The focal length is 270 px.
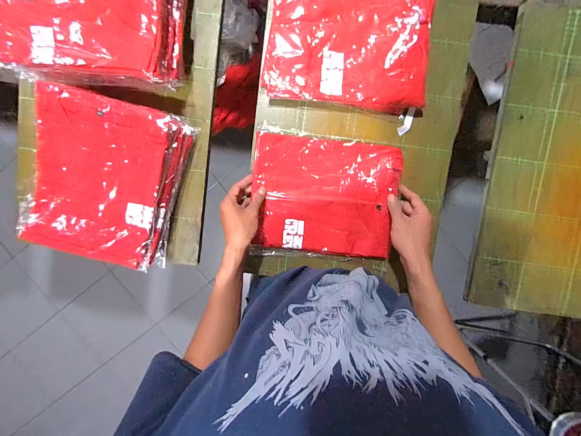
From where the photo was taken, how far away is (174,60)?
49.4cm

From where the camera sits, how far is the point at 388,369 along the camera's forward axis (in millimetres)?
237

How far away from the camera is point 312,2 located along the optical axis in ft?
1.632

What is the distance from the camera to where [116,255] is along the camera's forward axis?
1.710 ft

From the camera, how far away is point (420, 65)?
49.1 centimetres

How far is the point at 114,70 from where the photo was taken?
0.481 m

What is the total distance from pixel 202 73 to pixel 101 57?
16.8 cm

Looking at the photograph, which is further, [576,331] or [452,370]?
[576,331]

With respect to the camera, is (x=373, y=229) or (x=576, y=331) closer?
(x=373, y=229)

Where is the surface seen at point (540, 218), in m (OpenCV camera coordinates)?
(0.503, 0.001, 0.543)

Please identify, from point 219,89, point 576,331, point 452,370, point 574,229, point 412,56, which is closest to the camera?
point 452,370

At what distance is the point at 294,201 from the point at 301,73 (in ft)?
0.808

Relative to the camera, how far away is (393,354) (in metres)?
0.257

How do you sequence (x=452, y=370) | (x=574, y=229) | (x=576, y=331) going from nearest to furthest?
(x=452, y=370) < (x=574, y=229) < (x=576, y=331)

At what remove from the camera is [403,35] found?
48.4cm

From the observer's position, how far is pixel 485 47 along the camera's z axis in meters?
0.577

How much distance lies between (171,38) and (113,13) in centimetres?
8.9

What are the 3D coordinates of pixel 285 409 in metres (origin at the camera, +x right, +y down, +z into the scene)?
(-0.004, 0.143, 0.203)

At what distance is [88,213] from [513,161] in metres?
0.833

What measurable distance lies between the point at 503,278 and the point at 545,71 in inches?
16.31

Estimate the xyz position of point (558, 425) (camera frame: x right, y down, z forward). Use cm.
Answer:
(85.1, 65.6, 85.5)

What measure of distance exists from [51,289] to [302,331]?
2.089 metres

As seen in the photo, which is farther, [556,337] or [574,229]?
[556,337]
